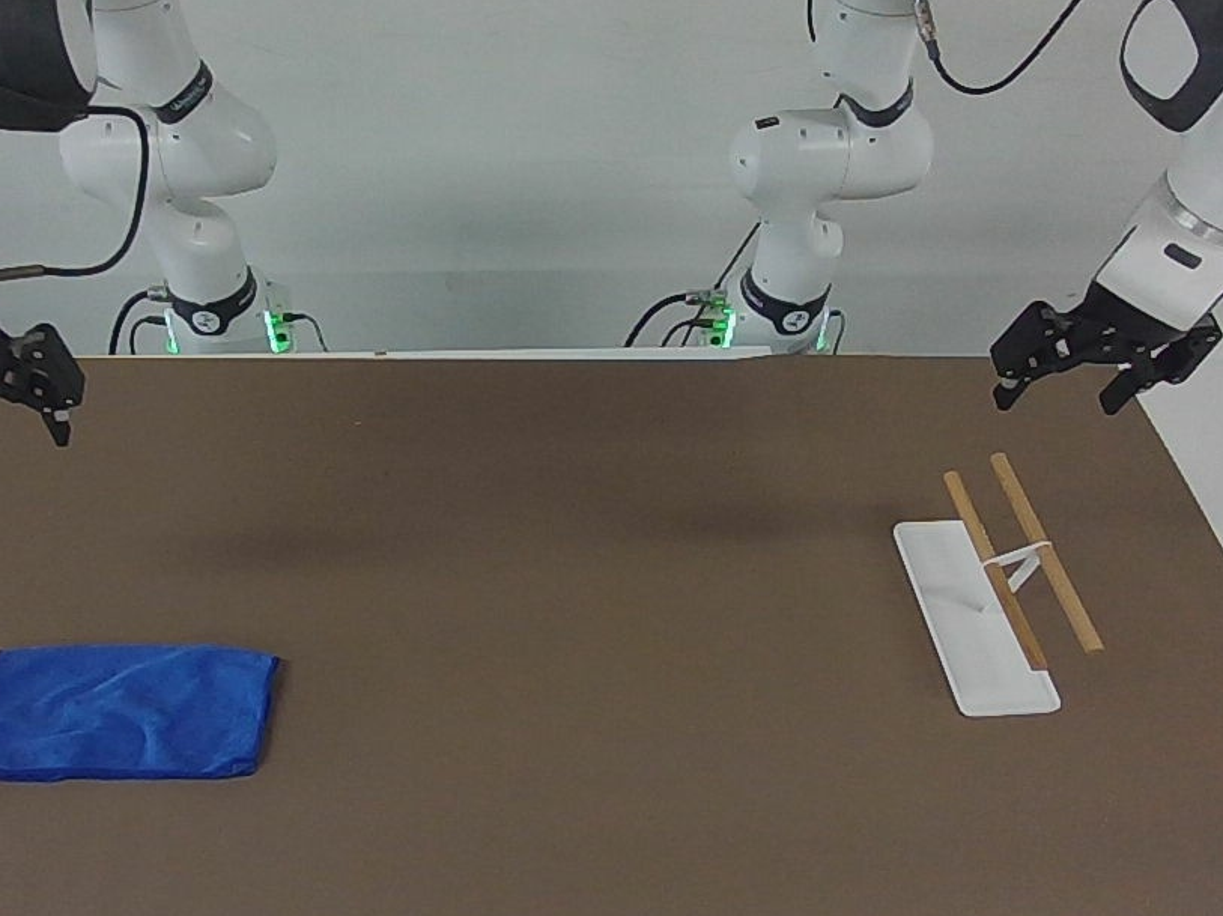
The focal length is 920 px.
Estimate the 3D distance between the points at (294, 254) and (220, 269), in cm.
65.3
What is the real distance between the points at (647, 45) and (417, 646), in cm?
113.5
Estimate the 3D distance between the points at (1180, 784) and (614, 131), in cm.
131.1
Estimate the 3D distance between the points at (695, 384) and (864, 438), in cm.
22.3
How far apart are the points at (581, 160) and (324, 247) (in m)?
0.534
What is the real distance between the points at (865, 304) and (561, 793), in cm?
154.2
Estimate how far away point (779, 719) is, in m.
0.945
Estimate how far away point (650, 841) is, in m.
0.872
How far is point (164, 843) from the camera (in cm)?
86.1
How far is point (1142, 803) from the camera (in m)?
0.902
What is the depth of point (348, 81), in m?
1.560
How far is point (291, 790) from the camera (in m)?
0.894
